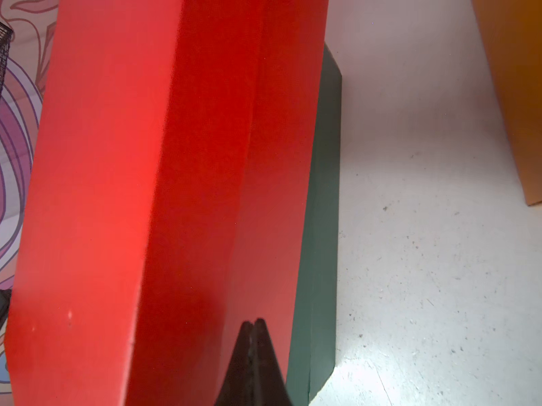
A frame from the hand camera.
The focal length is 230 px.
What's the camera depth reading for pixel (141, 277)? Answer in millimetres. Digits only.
61
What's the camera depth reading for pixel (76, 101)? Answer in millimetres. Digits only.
120
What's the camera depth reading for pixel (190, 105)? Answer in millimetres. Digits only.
69
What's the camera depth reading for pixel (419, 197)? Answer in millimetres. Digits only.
237
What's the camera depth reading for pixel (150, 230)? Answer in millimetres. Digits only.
63
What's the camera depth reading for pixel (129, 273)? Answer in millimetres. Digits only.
64
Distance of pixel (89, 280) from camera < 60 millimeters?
no
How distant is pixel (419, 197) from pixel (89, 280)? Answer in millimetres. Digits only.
268
